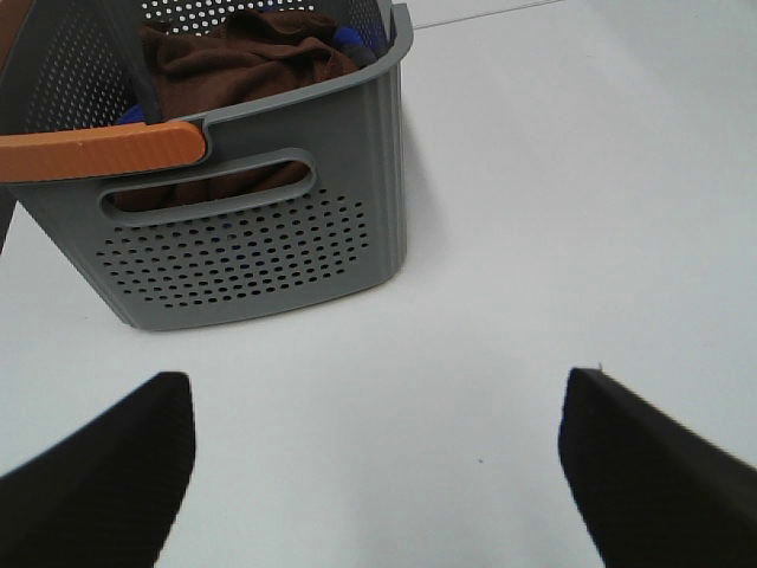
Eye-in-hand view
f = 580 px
Along where the gripper points, the separation between its tips and the grey perforated basket at (247, 255) is 10 inches.
Measured sideways from the fingers, the position of the dark brown towel at (243, 65) is 4 inches left.
Depth aside, aligning with the orange handle at (101, 153) needs a move of 5 inches left and 1 inch up.
The horizontal offset in the image from the tool tip to the grey perforated basket at (247, 255) is 3 inches left.
From the viewpoint of this photo, the dark brown towel at (243, 65) is 18 inches away.
